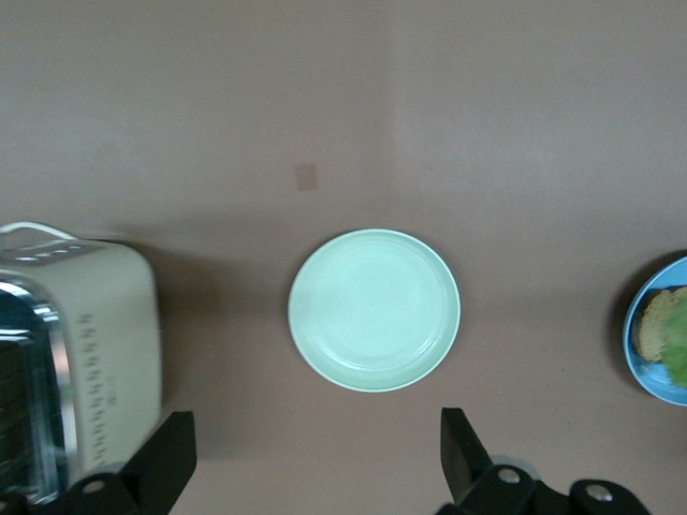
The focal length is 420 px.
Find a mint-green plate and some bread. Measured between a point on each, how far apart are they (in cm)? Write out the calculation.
Mint-green plate: at (376, 300), depth ≈ 50.1 cm
Bread: at (655, 311), depth ≈ 48.9 cm
Offset in the image plane ≈ 33.1 cm
Depth offset = 50.1 − 48.9 = 1.2 cm
Total distance = √(offset in the image plane² + depth offset²) = √(33.1² + 1.2²) = 33.1 cm
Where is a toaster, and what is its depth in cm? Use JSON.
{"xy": [79, 327], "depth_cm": 34.9}
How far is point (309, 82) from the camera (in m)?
0.459
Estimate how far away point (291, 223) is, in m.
0.489
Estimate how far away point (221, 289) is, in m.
0.504
